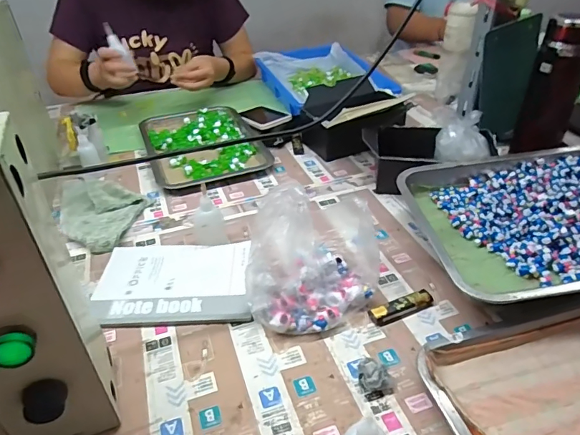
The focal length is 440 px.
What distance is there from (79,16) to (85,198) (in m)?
0.584

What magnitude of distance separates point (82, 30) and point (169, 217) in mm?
661

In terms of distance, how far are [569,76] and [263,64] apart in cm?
69.3

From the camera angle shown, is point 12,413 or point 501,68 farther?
point 501,68

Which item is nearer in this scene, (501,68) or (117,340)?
(117,340)

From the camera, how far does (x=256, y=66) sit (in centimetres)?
114.7

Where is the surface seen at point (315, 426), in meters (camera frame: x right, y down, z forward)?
(0.023, 0.192, 0.399)

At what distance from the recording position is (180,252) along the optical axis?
0.601 m

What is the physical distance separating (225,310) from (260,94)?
0.677 meters

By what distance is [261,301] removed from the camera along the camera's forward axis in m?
0.493

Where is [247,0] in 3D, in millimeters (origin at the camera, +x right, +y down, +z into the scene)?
(-207, -1057, 2120)

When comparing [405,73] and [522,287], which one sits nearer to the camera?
[522,287]

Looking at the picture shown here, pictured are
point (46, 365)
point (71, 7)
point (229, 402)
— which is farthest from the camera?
point (71, 7)

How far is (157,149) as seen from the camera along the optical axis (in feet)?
2.757

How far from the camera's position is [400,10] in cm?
125.9

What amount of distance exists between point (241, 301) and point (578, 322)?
0.377 meters

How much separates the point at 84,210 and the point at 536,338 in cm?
63.2

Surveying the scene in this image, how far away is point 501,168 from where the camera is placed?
2.117 ft

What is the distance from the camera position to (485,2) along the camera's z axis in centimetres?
63.0

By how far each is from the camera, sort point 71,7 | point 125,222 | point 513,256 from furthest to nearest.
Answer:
point 71,7
point 125,222
point 513,256

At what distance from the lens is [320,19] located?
2.163m

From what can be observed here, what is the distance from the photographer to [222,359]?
0.460 m

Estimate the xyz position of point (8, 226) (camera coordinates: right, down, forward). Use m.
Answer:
(-0.173, 0.006, 0.268)
